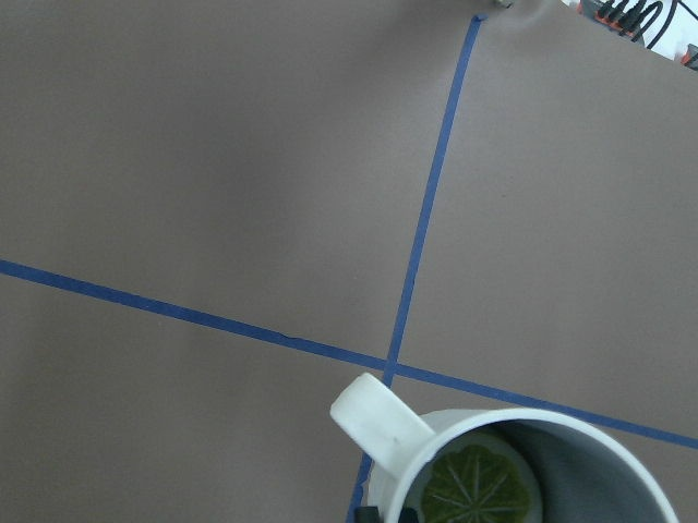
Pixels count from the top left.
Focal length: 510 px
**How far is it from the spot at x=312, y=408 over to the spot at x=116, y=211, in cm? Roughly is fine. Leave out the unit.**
23

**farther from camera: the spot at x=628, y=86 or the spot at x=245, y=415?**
spot at x=628, y=86

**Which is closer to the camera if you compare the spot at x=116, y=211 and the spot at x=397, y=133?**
spot at x=116, y=211

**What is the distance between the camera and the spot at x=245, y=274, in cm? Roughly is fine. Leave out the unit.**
43

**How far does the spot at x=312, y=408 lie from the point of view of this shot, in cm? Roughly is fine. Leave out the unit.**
43

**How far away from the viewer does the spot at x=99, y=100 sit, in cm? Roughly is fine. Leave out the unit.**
41

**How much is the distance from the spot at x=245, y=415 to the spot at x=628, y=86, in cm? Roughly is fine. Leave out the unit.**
51

